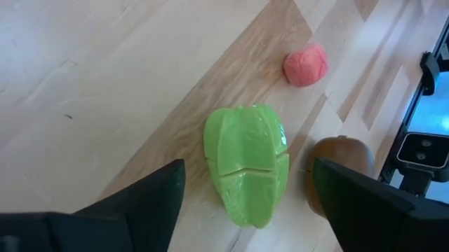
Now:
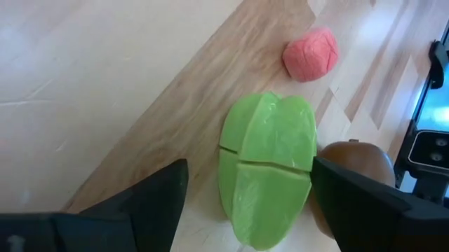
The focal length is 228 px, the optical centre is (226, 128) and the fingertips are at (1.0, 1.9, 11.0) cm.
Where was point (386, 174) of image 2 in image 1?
[367, 166]
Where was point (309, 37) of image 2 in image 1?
[304, 51]
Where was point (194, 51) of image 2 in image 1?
[213, 62]
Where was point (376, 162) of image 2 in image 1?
[359, 155]
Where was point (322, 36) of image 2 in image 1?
[315, 50]
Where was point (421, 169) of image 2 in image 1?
[407, 166]
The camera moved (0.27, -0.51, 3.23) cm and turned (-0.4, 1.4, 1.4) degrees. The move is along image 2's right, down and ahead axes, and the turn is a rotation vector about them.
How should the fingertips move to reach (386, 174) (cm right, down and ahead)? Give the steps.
Same point in image 1: (367, 166)
Lens distortion: small
Without the rotation = (367, 166) rotated by (0.4, -1.4, -1.4) degrees = (360, 160)
Parallax in x = 360 - 386 = -26 px
Pixels from centre = 360 - 226 = 134 px
Depth = (focal length × move right - pixels from centre × move ahead) / parallax = (228 × 0.27 - 134 × 3.23) / (-26) = (61.56 - 432.82) / (-26) = -371.26 / (-26) = 14.3 cm
Right of the camera = (x - centre x) × depth / focal length = (386 - 226) × 14.3 / 228 = 10.0 cm
Down from the camera = (y - centre y) × depth / focal length = (174 - 128) × 14.3 / 228 = 2.9 cm
From the fingertips = (right, down, depth) - fingertips = (10.0, 2.9, 14.3) - (1.0, 1.9, 11.0) = (9.0, 1.0, 3.3) cm
Is that point where the fingertips would close? no
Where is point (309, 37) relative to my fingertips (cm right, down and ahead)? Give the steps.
Same point in image 1: (304, 51)
Lens distortion: small
Without the rotation = (304, 51) rotated by (0.4, -1.4, -1.4) degrees = (296, 48)
Parallax in x = 296 - 309 = -13 px
Pixels from centre = 296 - 226 = 70 px
Depth = (focal length × move right - pixels from centre × move ahead) / parallax = (228 × 0.27 - 70 × 3.23) / (-13) = (61.56 - 226.1) / (-13) = -164.54 / (-13) = 12.7 cm
Right of the camera = (x - centre x) × depth / focal length = (309 - 226) × 12.7 / 228 = 4.6 cm
Down from the camera = (y - centre y) × depth / focal length = (37 - 128) × 12.7 / 228 = -5.1 cm
From the fingertips = (right, down, depth) - fingertips = (4.6, -5.1, 12.7) - (1.0, 1.9, 11.0) = (3.6, -7.0, 1.7) cm
Is that point where the fingertips would close? no
